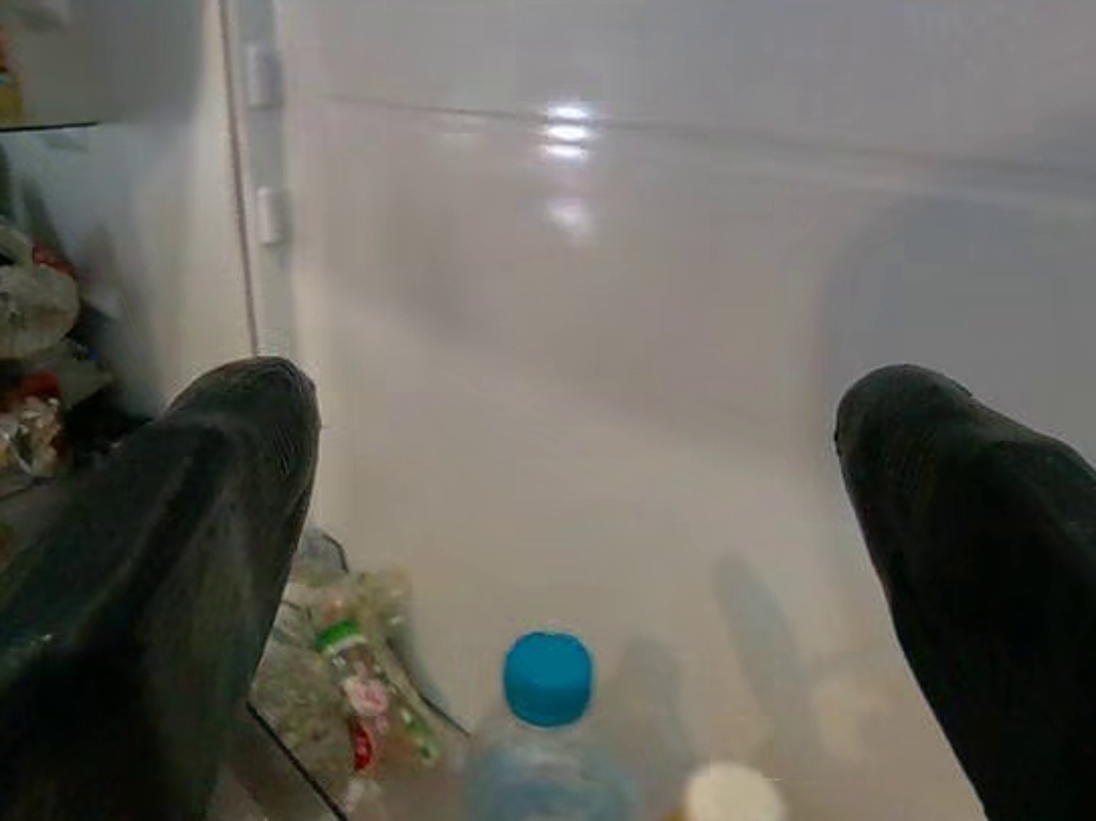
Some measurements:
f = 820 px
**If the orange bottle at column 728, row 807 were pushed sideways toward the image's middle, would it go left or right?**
left

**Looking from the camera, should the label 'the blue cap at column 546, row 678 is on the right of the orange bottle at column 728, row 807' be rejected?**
yes

